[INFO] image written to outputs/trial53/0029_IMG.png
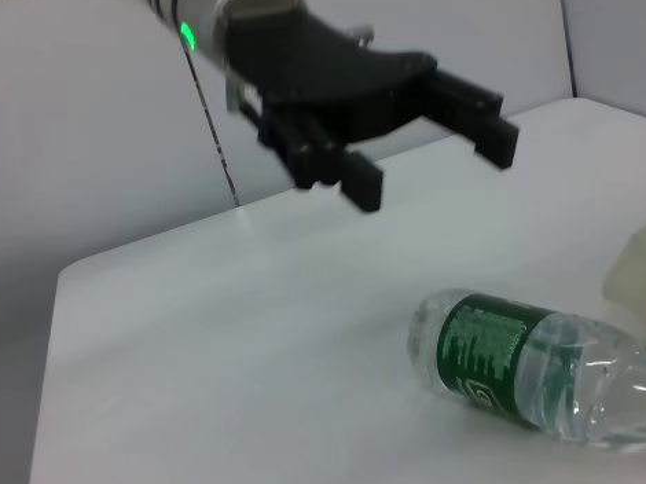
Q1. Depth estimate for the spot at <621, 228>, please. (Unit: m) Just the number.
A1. 0.624

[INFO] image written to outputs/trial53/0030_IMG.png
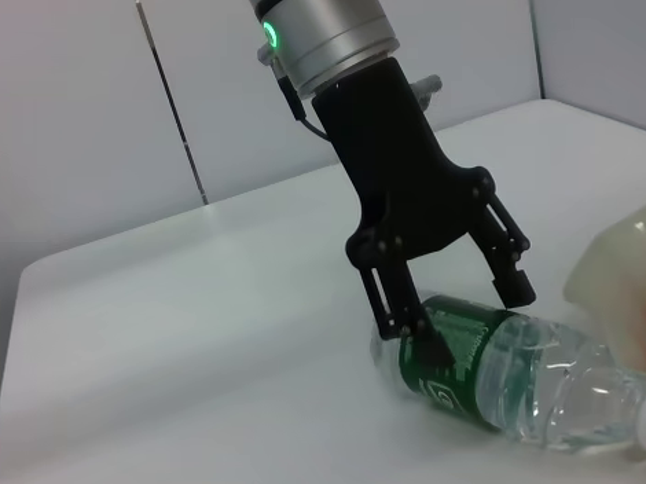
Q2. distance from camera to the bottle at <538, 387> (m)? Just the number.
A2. 0.395

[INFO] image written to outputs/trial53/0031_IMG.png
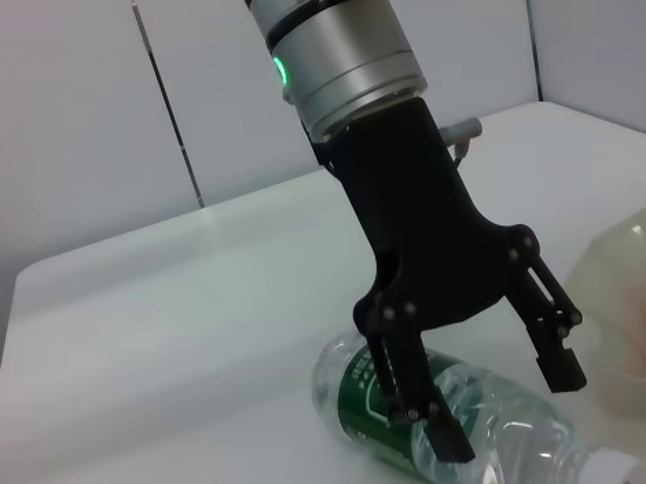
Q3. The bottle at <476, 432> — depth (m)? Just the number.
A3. 0.354

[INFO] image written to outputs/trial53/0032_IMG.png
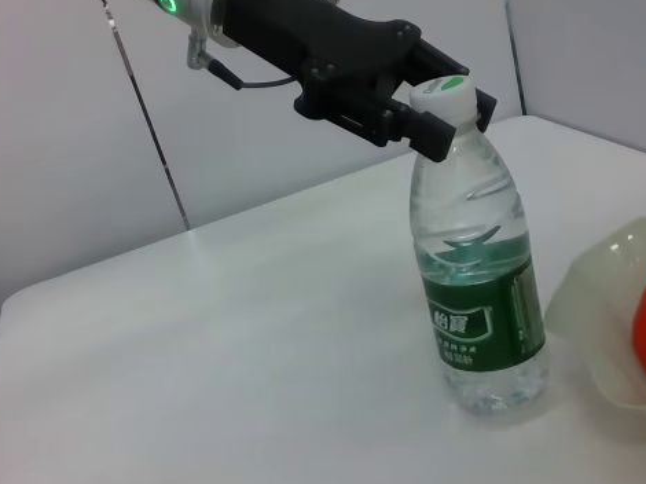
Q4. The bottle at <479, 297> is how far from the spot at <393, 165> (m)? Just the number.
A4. 0.494

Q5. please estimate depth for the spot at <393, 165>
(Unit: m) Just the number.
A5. 0.904

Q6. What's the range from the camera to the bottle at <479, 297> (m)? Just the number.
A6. 0.423

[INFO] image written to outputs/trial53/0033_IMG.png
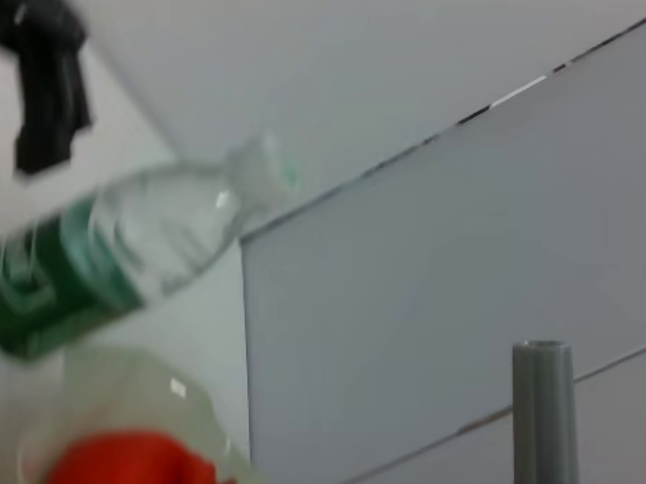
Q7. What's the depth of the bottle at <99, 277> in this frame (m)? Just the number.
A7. 0.360

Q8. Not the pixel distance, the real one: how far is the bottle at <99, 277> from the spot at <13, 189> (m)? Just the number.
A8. 0.201

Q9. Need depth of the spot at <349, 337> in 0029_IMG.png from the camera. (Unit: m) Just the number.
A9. 0.580

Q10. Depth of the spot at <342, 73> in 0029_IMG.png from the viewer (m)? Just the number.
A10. 0.382

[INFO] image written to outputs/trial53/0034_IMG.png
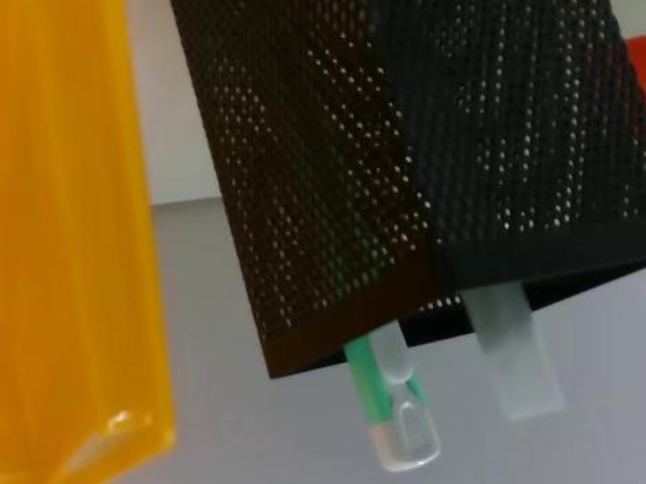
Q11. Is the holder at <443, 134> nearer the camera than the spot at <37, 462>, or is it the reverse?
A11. holder at <443, 134>

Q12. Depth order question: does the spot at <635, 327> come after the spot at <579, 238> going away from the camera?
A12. yes

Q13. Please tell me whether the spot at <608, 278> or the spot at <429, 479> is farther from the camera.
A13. spot at <429, 479>

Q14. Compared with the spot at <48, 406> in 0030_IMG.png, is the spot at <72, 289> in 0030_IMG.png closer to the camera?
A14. no

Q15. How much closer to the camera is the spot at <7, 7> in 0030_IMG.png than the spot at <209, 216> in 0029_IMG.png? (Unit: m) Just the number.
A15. 0.126

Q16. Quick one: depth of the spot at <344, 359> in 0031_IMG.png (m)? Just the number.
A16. 0.432

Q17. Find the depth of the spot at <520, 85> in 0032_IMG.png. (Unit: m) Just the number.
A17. 0.931

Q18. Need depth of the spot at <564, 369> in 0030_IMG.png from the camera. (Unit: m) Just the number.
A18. 0.393

